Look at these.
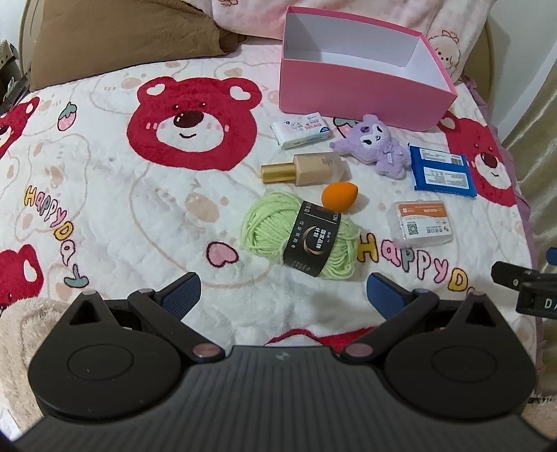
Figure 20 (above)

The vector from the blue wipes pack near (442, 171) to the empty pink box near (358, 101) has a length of 0.178 m.
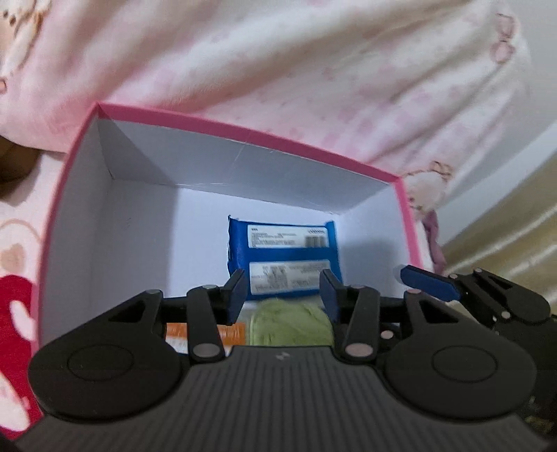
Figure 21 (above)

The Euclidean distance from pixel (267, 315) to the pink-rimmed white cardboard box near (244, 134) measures 0.147 m.
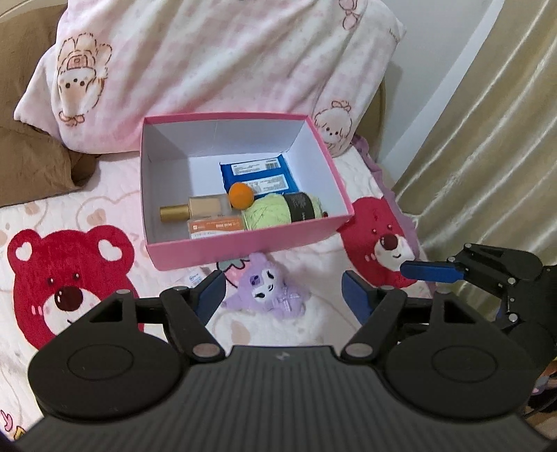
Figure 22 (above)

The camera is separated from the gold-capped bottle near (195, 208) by 0.376 m.
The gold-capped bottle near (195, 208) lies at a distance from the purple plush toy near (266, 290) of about 0.160 m.
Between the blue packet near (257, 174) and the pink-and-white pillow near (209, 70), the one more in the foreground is the pink-and-white pillow.
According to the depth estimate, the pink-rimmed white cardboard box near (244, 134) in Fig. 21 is 0.185 m from the camera.
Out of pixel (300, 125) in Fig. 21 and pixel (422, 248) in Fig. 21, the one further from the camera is pixel (422, 248) in Fig. 21.
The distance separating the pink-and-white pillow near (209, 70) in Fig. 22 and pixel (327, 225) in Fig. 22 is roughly 0.301 m.
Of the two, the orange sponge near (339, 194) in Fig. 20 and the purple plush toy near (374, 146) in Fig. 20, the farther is the purple plush toy.
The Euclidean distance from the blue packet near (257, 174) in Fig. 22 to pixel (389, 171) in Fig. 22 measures 0.822 m.
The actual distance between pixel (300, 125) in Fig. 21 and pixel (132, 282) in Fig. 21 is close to 0.211 m.
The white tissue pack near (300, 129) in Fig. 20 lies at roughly 0.377 m from the camera.
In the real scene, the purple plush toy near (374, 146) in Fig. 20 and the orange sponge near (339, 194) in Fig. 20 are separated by 0.113 m, point to point.
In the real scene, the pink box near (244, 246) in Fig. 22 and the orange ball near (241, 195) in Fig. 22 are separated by 0.091 m, point to point.
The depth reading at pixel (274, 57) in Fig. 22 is 0.378 m.
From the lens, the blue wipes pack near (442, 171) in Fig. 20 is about 0.359 m away.
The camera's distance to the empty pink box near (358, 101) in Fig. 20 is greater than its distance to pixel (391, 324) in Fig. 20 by 0.305 m.
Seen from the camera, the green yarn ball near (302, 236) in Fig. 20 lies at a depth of 0.254 m.
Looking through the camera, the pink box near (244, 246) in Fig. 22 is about 0.346 m away.
